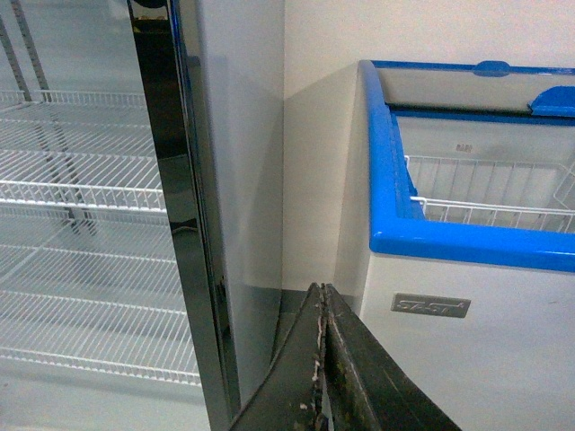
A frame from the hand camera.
depth of the spot at 311,384
6.3 cm

what is distance of the spot at 292,330 to the camera
7.8 cm

Is the spot at 309,302 set back farther from the camera than the spot at 497,66?
No

Could you estimate how far the spot at 205,197 is from the camera?
34.0 cm

From where this photo was taken, how far away is the spot at 401,415?
5.8 cm

distance from camera to the spot at 17,332?
80.5 cm

How much distance lies between the spot at 497,66 and the spot at 309,302, point to point?
82.5 cm

